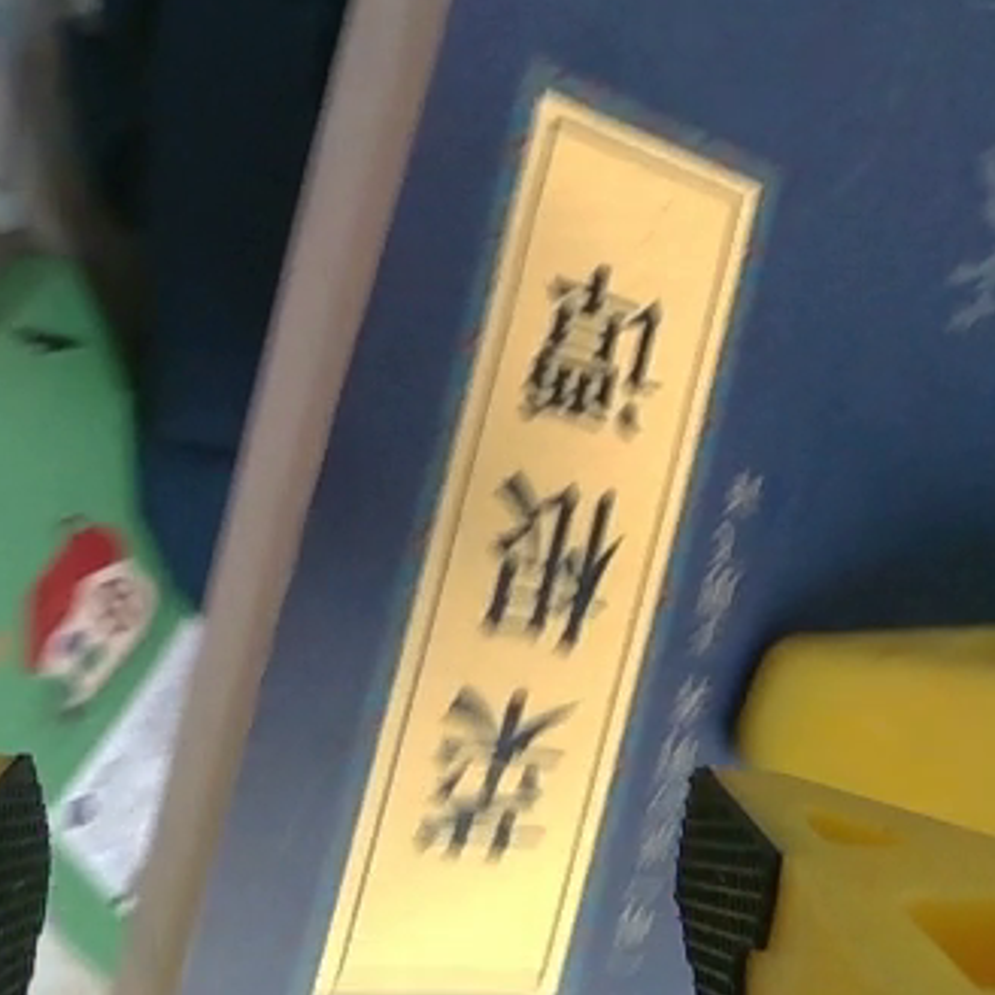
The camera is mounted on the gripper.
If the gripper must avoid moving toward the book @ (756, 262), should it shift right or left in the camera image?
left
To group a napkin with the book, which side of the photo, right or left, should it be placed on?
right
